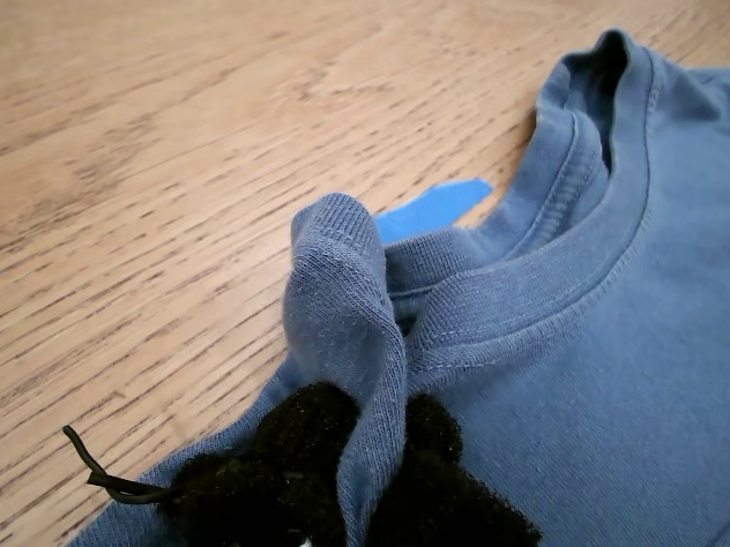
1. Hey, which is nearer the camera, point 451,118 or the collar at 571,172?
collar at 571,172
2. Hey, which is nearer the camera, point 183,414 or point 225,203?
point 183,414
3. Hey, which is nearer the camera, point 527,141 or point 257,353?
point 257,353
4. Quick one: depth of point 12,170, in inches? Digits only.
4.2
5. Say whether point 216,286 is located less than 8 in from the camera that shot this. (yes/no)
yes
